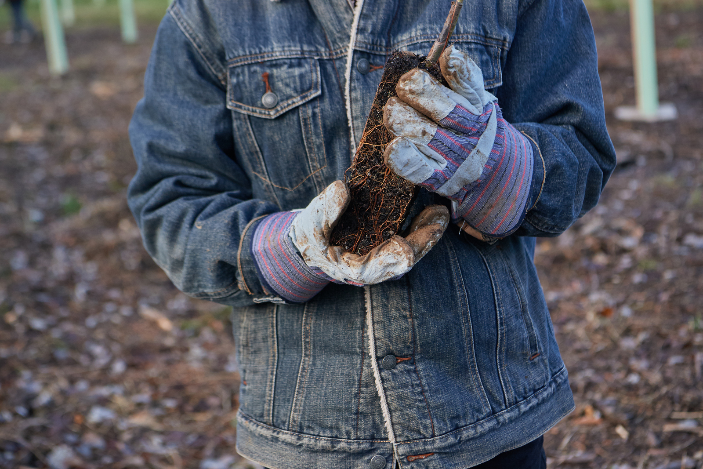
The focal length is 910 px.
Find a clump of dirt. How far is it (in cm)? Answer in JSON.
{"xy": [375, 176], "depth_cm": 106.2}
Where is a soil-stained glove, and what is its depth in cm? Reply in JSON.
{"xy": [330, 258], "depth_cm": 103.0}
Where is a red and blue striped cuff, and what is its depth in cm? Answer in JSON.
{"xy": [284, 261], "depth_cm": 106.3}
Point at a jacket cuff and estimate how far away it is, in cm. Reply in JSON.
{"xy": [249, 261], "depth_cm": 108.9}
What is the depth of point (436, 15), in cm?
107.9
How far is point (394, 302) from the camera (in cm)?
107.2
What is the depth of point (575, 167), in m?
1.075
